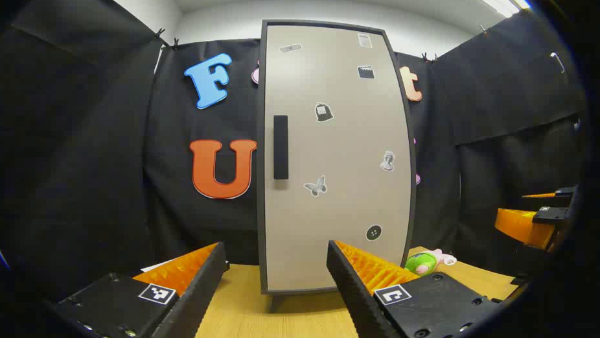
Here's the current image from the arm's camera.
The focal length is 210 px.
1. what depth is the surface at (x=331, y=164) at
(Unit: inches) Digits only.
17.9
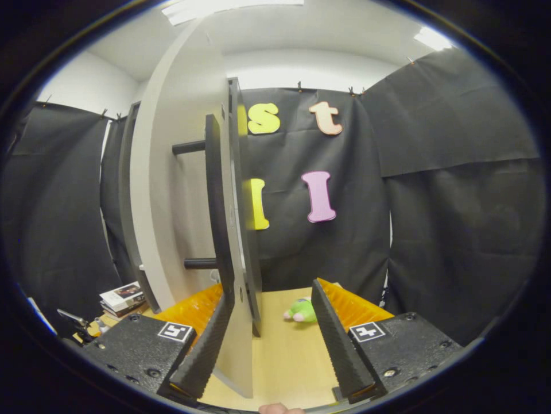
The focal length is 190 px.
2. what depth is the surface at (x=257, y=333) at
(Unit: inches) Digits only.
19.9
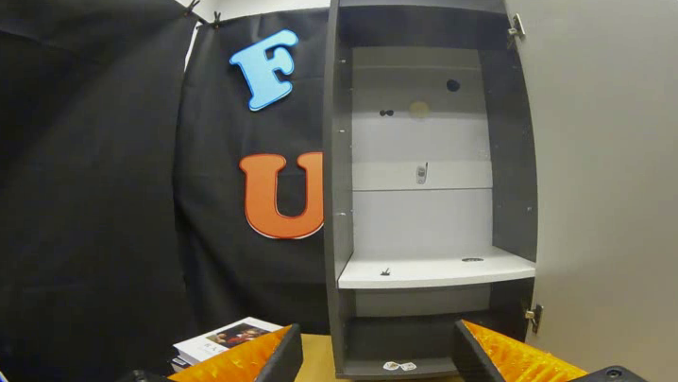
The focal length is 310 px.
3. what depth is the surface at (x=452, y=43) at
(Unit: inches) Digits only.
25.3
